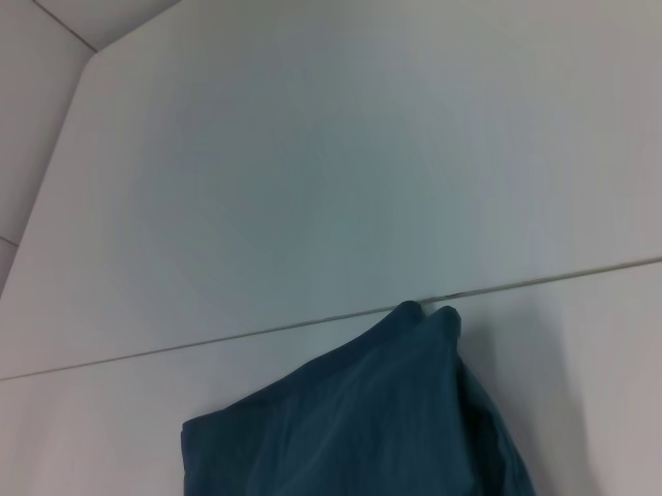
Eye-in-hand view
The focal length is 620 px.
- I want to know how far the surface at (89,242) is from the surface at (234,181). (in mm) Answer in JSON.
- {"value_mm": 253}
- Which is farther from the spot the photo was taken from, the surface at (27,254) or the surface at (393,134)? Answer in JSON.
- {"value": "surface at (27,254)"}
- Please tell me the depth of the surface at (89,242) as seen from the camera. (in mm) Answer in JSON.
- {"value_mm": 820}
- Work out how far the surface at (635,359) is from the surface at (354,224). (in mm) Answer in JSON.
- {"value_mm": 258}
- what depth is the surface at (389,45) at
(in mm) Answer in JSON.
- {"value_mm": 638}
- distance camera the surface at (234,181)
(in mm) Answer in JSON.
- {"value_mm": 693}
